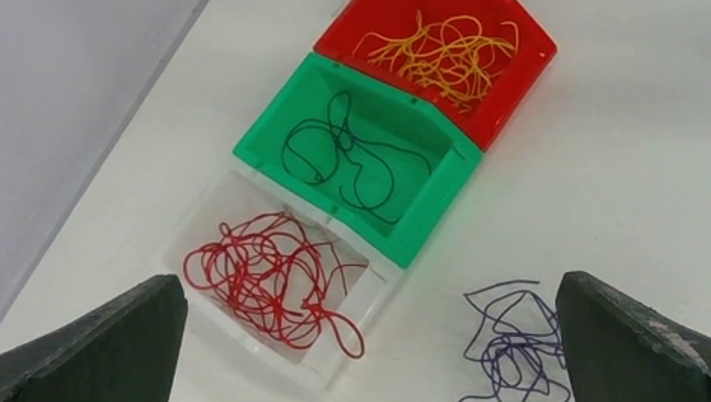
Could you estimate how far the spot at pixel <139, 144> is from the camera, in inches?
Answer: 29.2 in
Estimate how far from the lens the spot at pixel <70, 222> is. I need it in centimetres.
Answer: 72.6 cm
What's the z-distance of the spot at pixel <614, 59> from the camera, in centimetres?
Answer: 57.7 cm
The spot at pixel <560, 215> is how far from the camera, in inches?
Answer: 21.0 in
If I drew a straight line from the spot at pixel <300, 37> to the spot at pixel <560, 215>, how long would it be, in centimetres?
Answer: 35.7 cm
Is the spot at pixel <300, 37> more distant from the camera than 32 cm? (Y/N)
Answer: Y
